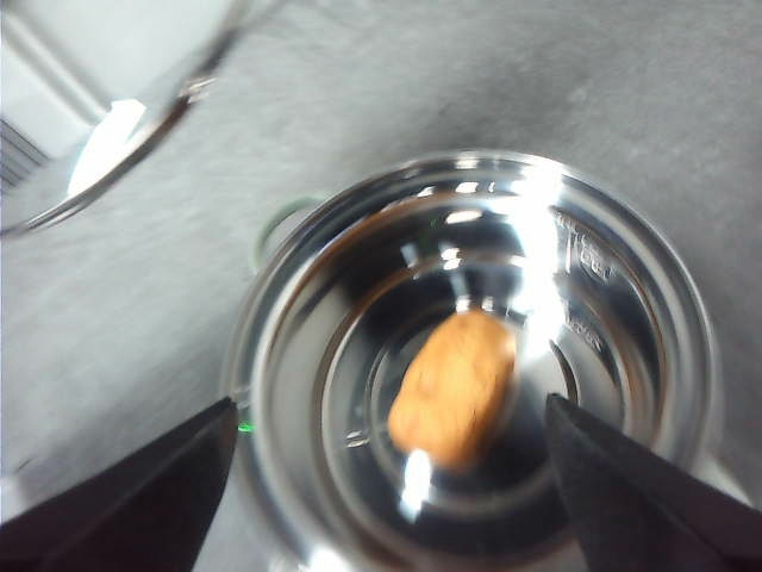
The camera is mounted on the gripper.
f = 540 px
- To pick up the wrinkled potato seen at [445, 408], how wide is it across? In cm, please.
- Somewhere near 5.4cm.
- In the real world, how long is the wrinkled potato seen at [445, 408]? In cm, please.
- It comes to about 8.6cm.
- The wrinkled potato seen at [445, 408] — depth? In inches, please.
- 11.3in or so.
